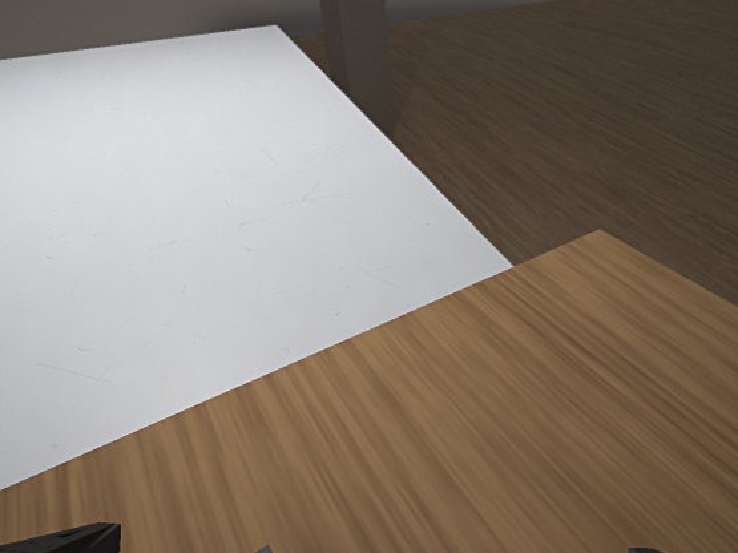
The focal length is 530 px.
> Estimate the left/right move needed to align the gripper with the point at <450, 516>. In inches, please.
0.7 inches right
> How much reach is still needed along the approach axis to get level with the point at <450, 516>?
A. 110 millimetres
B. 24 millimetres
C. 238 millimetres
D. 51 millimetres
A
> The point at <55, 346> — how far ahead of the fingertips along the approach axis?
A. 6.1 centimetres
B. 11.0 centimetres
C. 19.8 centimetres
C
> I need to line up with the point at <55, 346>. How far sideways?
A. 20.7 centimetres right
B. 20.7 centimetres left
B
